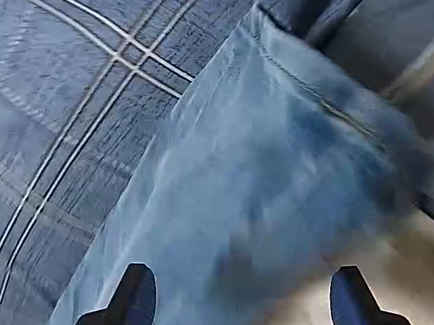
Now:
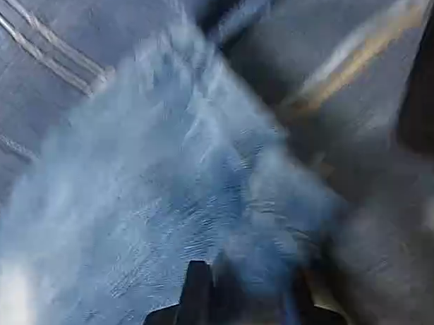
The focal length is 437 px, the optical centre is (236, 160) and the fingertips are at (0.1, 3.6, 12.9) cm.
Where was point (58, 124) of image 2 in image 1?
[156, 132]
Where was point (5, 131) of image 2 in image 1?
[105, 147]
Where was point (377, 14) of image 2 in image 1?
out of view
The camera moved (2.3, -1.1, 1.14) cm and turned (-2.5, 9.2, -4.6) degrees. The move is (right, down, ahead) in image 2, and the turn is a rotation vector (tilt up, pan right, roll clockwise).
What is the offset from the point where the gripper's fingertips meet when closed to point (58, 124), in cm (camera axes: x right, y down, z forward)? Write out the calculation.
In image 1: (156, 132)
Lens distortion: too large to triangulate
Depth: about 29.4 cm
Right of the camera: about -12.8 cm
Down from the camera: about -2.6 cm
Offset = (right, down, depth) - fingertips = (-12.8, -2.6, 29.4) - (0.1, 3.6, 12.9) = (-12.9, -6.2, 16.5) cm
Between the fingers? no
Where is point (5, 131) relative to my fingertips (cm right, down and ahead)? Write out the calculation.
In image 1: (105, 147)
Lens distortion: too large to triangulate
Depth: about 29.1 cm
Right of the camera: about -17.1 cm
Down from the camera: about -2.1 cm
Offset = (right, down, depth) - fingertips = (-17.1, -2.1, 29.1) - (0.1, 3.6, 12.9) = (-17.2, -5.7, 16.2) cm
Between the fingers? no
